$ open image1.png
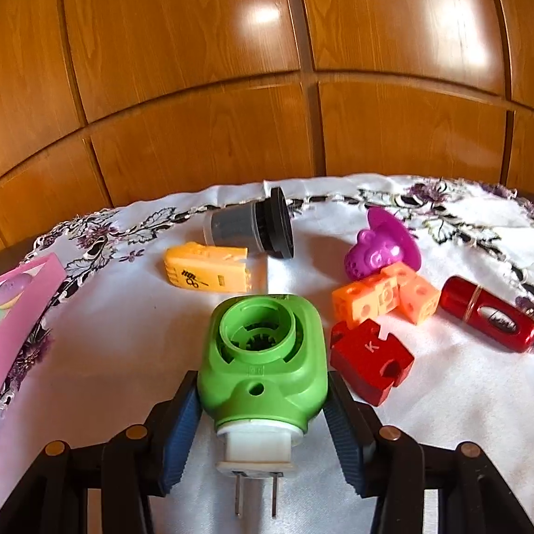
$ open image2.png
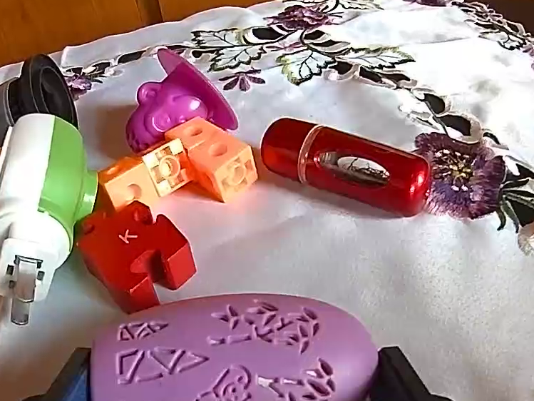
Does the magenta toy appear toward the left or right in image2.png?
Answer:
left
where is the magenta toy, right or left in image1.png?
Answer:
right
